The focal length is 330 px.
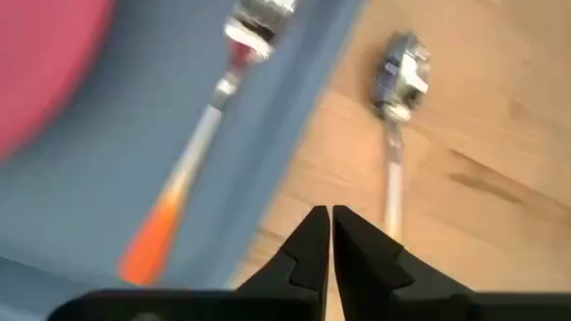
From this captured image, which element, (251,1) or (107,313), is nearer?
(107,313)

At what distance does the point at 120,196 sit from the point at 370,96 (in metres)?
0.156

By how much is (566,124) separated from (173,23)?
265 mm

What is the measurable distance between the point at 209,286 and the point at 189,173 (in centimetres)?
6.4

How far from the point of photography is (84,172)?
0.186m

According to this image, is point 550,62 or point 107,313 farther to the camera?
point 550,62

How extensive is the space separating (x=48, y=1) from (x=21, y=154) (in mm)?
80

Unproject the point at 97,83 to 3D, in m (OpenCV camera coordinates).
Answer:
(-0.100, -0.041, 0.180)

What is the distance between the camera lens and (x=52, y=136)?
18.2cm

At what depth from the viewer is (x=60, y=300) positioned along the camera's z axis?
0.567 ft

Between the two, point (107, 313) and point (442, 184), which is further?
point (442, 184)

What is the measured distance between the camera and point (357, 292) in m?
0.075

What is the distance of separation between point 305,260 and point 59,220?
177mm

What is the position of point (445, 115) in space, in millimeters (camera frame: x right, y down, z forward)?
(103, -29, 209)

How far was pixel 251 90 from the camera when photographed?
188 millimetres

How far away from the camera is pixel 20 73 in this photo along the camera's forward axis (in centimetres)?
15.5

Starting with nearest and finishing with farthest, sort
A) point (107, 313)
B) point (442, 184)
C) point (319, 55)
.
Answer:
point (107, 313) → point (319, 55) → point (442, 184)

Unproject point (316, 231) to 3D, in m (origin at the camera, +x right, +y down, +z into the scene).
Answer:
(0.008, 0.018, 0.081)

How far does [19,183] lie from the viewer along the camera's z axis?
0.183m

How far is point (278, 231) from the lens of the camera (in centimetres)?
20.6

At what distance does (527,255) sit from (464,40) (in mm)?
163

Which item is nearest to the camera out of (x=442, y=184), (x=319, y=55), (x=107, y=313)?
(x=107, y=313)

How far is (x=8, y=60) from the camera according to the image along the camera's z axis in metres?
0.156
